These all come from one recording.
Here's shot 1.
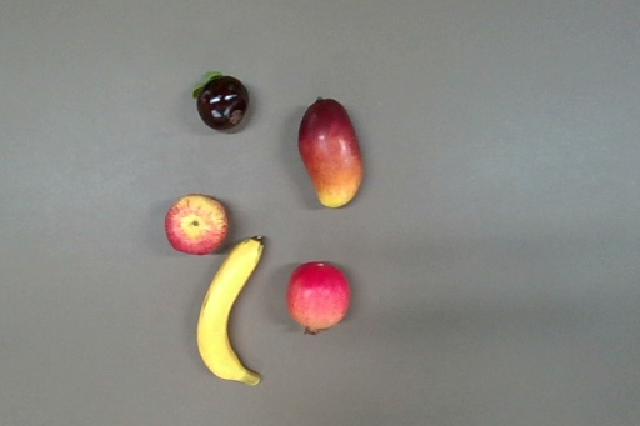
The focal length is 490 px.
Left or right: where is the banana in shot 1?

Left

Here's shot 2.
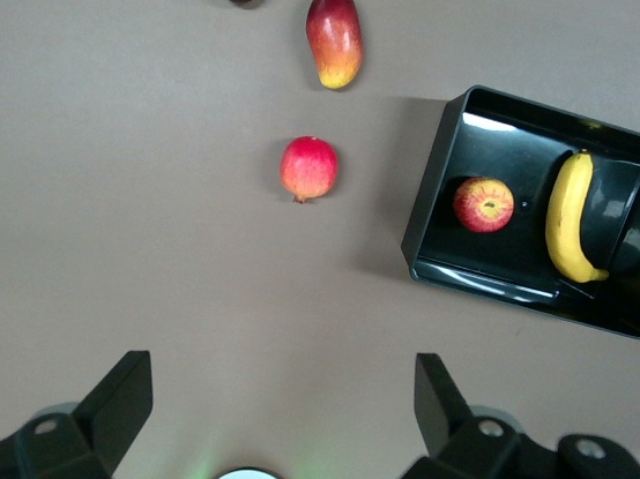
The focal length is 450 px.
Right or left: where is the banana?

Right

